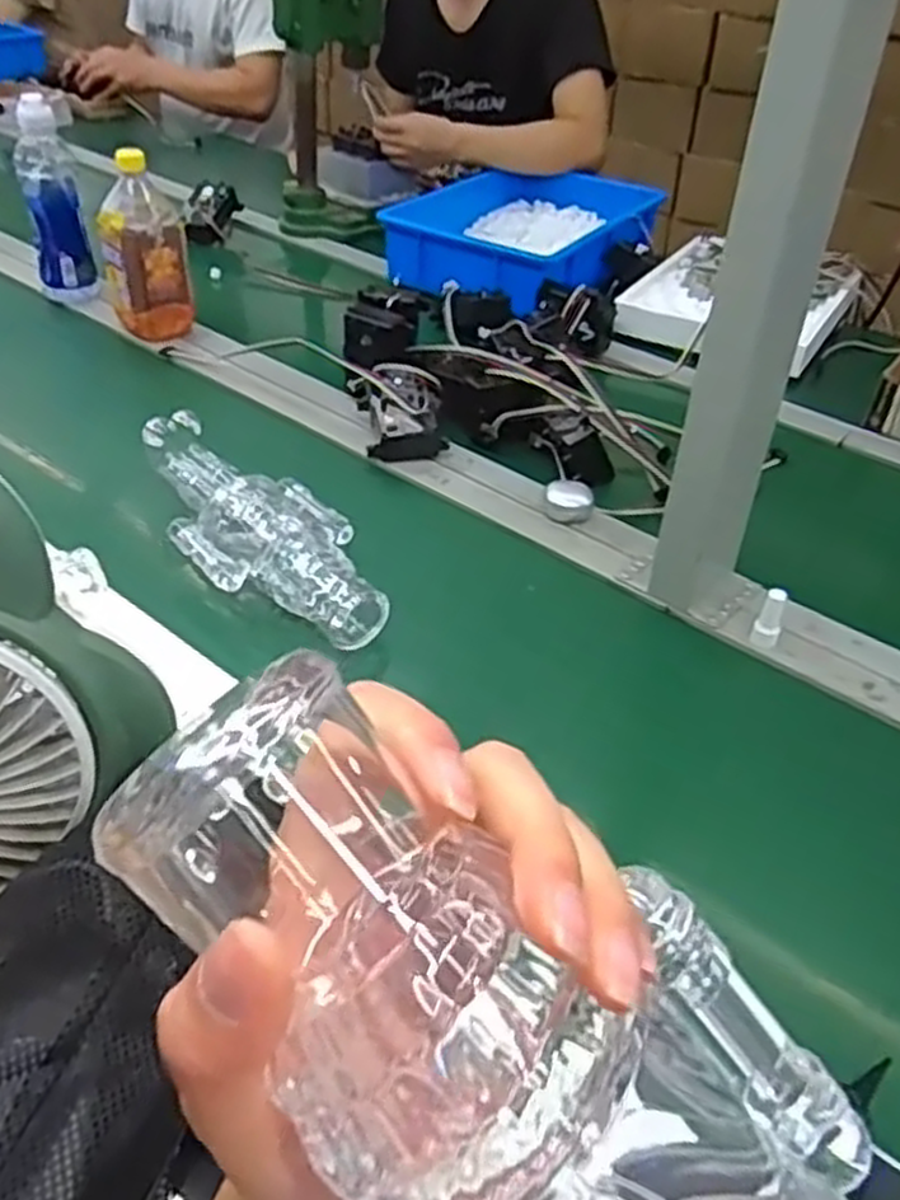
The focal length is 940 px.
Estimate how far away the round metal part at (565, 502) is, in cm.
88.1
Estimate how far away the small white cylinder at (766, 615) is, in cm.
74.6
